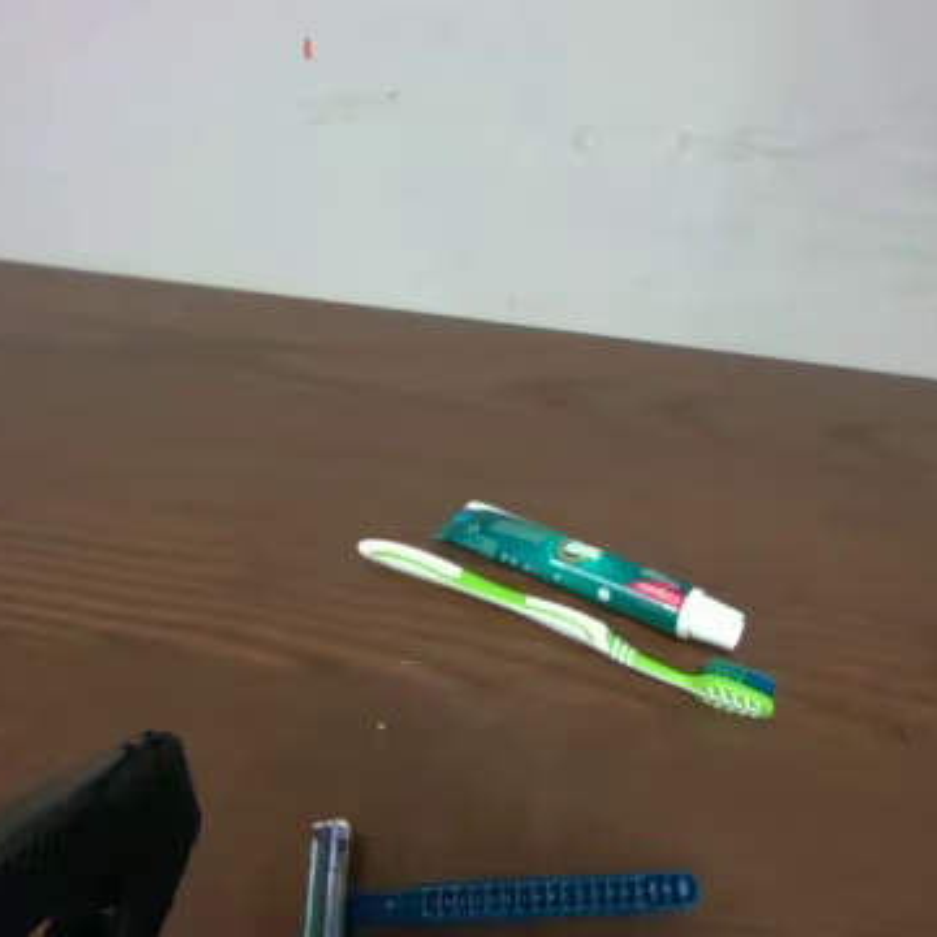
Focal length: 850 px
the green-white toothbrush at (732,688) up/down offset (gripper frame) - Down: 146 millimeters
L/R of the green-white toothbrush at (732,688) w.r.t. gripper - Right
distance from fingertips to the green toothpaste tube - 256 millimeters
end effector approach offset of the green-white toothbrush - 184 millimeters
